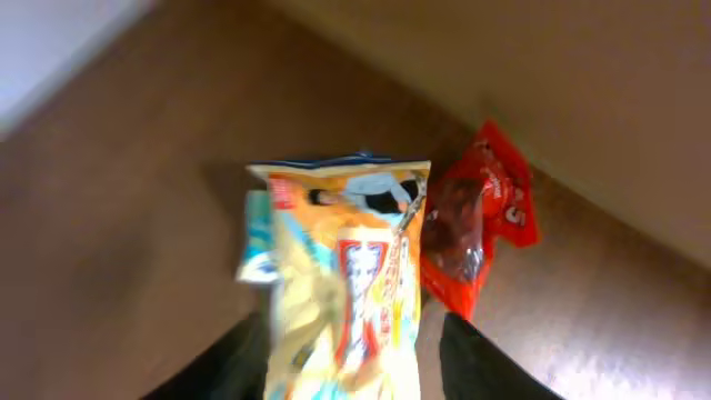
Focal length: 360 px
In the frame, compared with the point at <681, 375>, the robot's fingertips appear higher.
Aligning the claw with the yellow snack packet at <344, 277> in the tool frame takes 0.5 centimeters to the left and 6.9 centimeters down.
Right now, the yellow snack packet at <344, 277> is 13.4 centimeters from the gripper tips.
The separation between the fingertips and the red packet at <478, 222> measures 21.0 centimeters.
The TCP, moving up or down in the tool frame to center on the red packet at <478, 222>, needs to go 6.2 centimeters down.
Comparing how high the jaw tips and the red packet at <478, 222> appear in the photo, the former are lower.
